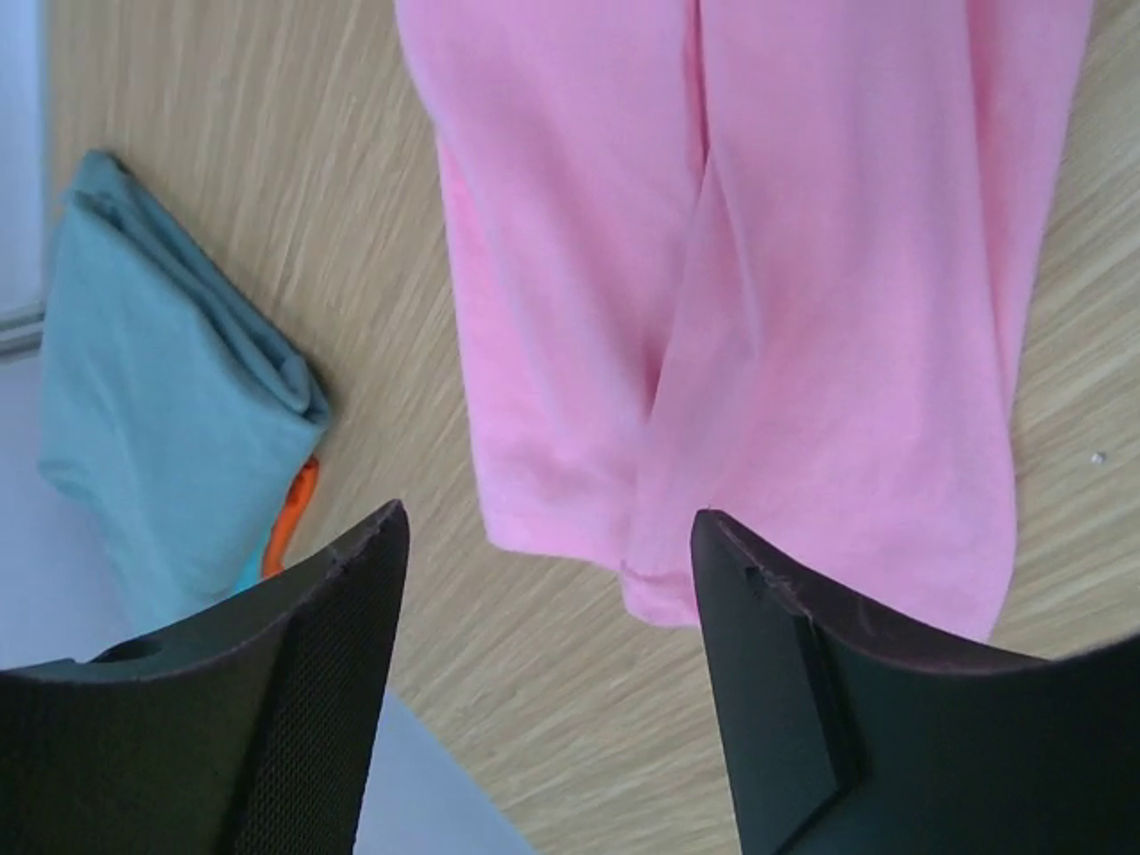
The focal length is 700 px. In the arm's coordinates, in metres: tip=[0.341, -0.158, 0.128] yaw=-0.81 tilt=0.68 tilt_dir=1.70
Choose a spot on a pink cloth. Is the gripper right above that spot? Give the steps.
Pink cloth: pixel (745, 223)
Spot straight below the gripper: (750, 343)
Offset right in the image ≈ -0.006 m
Offset up in the image ≈ 0.039 m
Image right, in the arm's axes = (cos(yaw), sin(yaw)) = (cos(-0.81), sin(-0.81)) = (0.689, -0.724)
Image up, in the arm's axes = (-sin(yaw), cos(yaw)) = (0.724, 0.689)
Move = offset right × image right + offset up × image up = -0.006 × (0.689, -0.724) + 0.039 × (0.724, 0.689) = (0.024, 0.031) m
New position = tip + move = (0.341, -0.158) + (0.024, 0.031) = (0.365, -0.127) m
Length of the move = √(0.024² + 0.031²) = 0.039 m
Lined up (within 0.02 m)? 0.039 ≥ 0.02, so no
